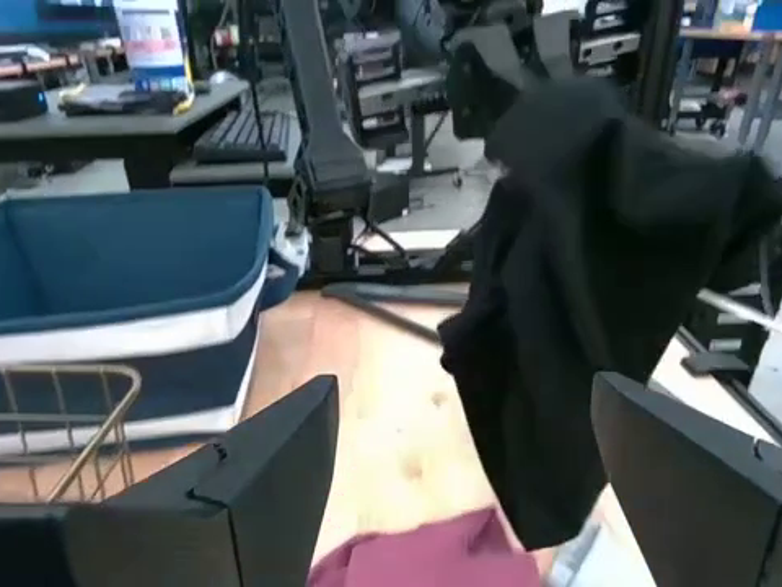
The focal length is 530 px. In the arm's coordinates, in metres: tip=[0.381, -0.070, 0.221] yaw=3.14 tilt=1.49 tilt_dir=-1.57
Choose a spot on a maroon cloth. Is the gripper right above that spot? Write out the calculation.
Maroon cloth: at (453, 553)
Spot straight below the gripper: below the image
Gap right in the image ≈ 0.010 m
Gap up in the image ≈ 0.101 m
Image right, in the arm's axes = (cos(yaw), sin(yaw)) = (cos(3.14), sin(3.14)) = (-1.000, 0.002)
Image up, in the arm's axes = (-sin(yaw), cos(yaw)) = (-0.002, -1.000)
Move = gap right × image right + gap up × image up = 0.010 × (-1.000, 0.002) + 0.101 × (-0.002, -1.000) = (-0.010, -0.101) m
Target = tip + move = (0.381, -0.070) + (-0.010, -0.101) = (0.371, -0.171) m
Distance to move = √((-0.010)² + (-0.101)²) = 0.101 m
Lined up (within 0.02 m)? 0.101 ≥ 0.02, so no
